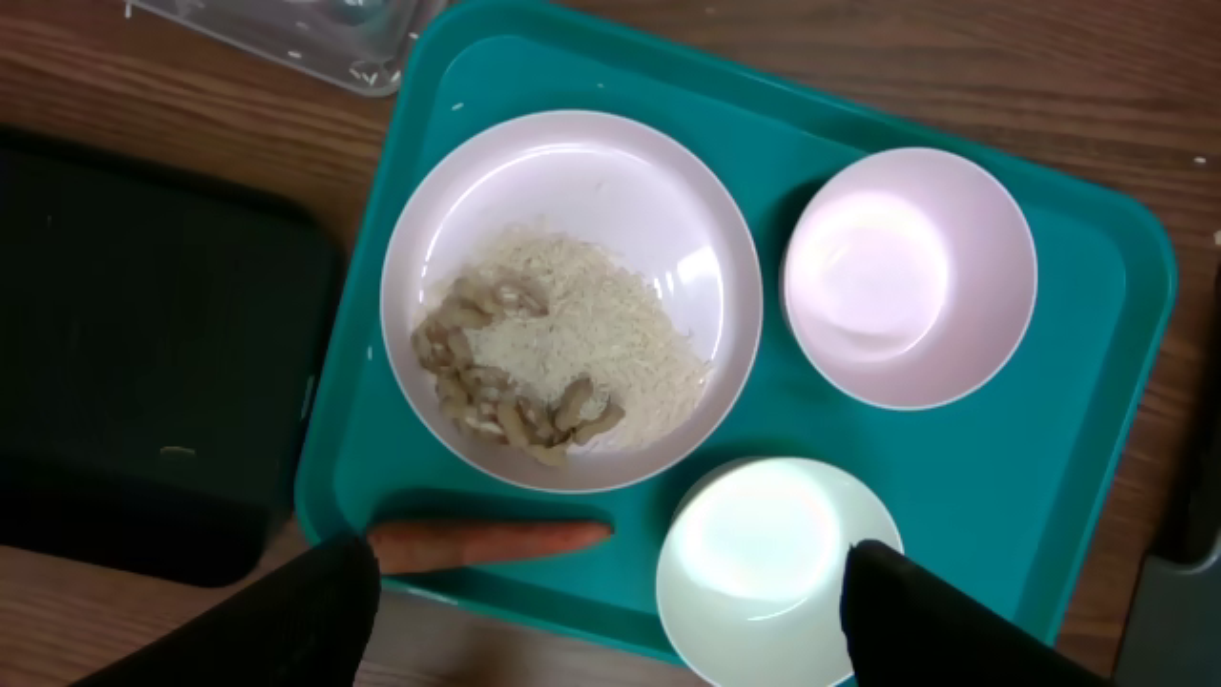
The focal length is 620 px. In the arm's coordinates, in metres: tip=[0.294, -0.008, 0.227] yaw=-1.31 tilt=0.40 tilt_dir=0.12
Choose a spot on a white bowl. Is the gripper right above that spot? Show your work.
White bowl: at (582, 170)
Going straight down, the gripper lands at: (585, 388)
Error right in the picture ≈ -0.001 m
Error up in the picture ≈ 0.109 m
Picture right, in the arm's axes = (cos(yaw), sin(yaw)) = (cos(-1.31), sin(-1.31)) = (0.258, -0.966)
Picture up, in the arm's axes = (-sin(yaw), cos(yaw)) = (0.966, 0.258)
Move = error right · picture right + error up · picture up = -0.001 · (0.258, -0.966) + 0.109 · (0.966, 0.258) = (0.105, 0.029) m
Target = tip + move = (0.294, -0.008) + (0.105, 0.029) = (0.399, 0.021) m
Length of the move = √(0.105² + 0.029²) = 0.109 m
Lined up (within 0.02 m)? 0.109 ≥ 0.02, so no
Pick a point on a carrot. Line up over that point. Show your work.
Carrot: at (426, 544)
Going straight down, the gripper lands at: (585, 388)
Error right in the picture ≈ -0.076 m
Error up in the picture ≈ -0.076 m
Picture right, in the arm's axes = (cos(yaw), sin(yaw)) = (cos(-1.31), sin(-1.31)) = (0.258, -0.966)
Picture up, in the arm's axes = (-sin(yaw), cos(yaw)) = (0.966, 0.258)
Move = error right · picture right + error up · picture up = -0.076 · (0.258, -0.966) + (-0.076) · (0.966, 0.258) = (-0.093, 0.054) m
Target = tip + move = (0.294, -0.008) + (-0.093, 0.054) = (0.201, 0.046) m
Length of the move = √((-0.093)² + 0.054²) = 0.108 m
Lined up to begin with (within 0.02 m)? 0.108 ≥ 0.02, so no
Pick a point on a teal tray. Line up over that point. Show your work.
Teal tray: at (985, 468)
Going straight down, the gripper lands at: (585, 388)
Error right in the picture ≈ 0.222 m
Error up in the picture ≈ -0.046 m
Picture right, in the arm's axes = (cos(yaw), sin(yaw)) = (cos(-1.31), sin(-1.31)) = (0.258, -0.966)
Picture up, in the arm's axes = (-sin(yaw), cos(yaw)) = (0.966, 0.258)
Move = error right · picture right + error up · picture up = 0.222 · (0.258, -0.966) + (-0.046) · (0.966, 0.258) = (0.013, -0.226) m
Target = tip + move = (0.294, -0.008) + (0.013, -0.226) = (0.307, -0.234) m
Length of the move = √(0.013² + (-0.226)²) = 0.226 m
Lined up to begin with (within 0.02 m)? 0.226 ≥ 0.02, so no
